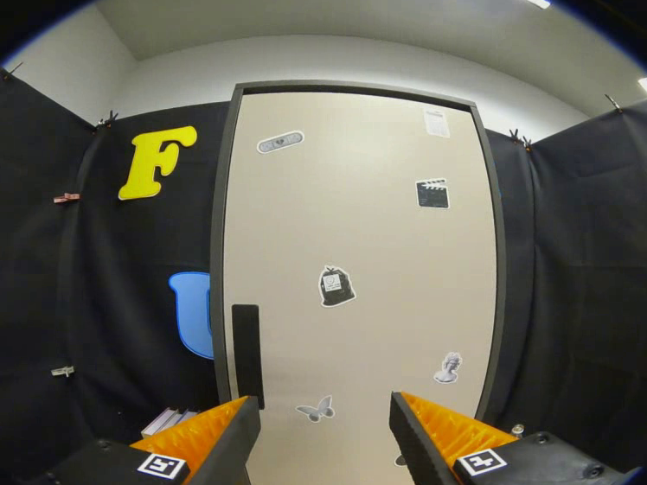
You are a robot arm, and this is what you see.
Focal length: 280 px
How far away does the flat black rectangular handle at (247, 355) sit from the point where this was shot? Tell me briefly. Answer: Around 29.8 centimeters.
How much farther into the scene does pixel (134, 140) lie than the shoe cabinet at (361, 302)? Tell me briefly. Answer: Looks like 56.4 centimeters.
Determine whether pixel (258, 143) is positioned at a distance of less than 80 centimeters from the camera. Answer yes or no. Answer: yes
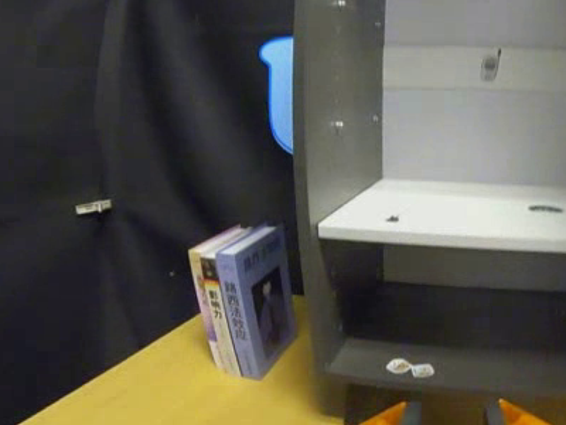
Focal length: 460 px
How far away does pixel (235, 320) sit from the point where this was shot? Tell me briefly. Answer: Around 68.7 centimeters.
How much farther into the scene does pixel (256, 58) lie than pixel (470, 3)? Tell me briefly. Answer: Looks like 39.5 centimeters.
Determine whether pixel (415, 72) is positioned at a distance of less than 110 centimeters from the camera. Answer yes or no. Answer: yes
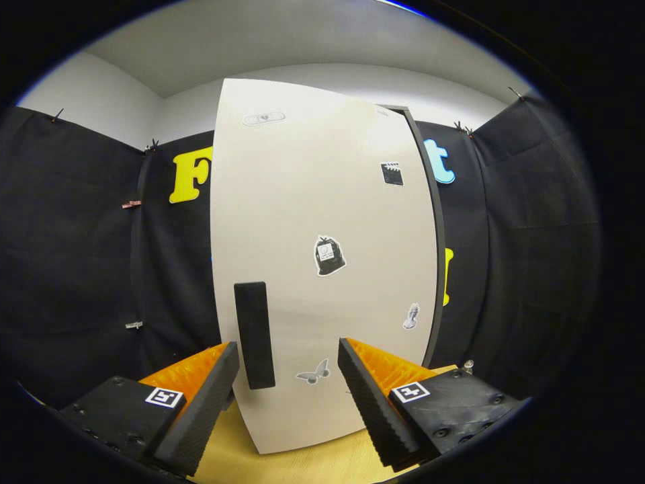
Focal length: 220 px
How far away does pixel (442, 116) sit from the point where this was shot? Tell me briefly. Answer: Around 98.4 centimeters.
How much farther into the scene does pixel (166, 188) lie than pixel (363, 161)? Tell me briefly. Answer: Looks like 59.7 centimeters.
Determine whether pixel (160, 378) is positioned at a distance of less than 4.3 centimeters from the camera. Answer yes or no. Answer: no
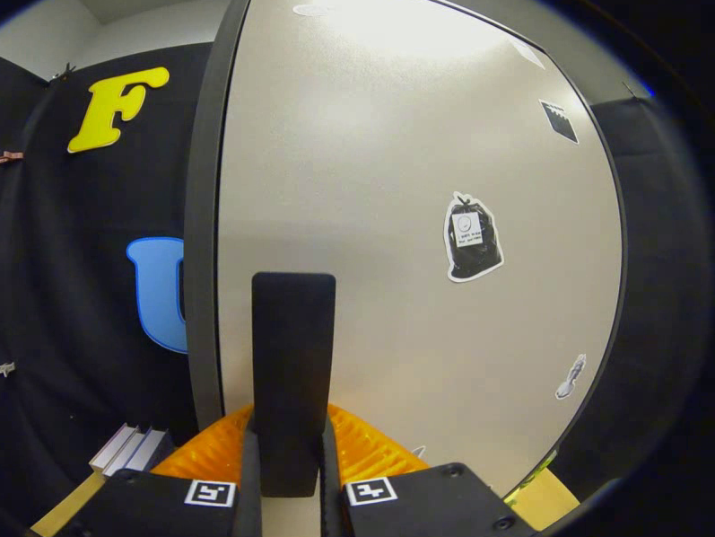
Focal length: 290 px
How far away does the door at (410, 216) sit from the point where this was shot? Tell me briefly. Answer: Around 14.7 centimeters.
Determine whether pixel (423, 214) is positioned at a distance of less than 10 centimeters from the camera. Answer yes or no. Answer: no
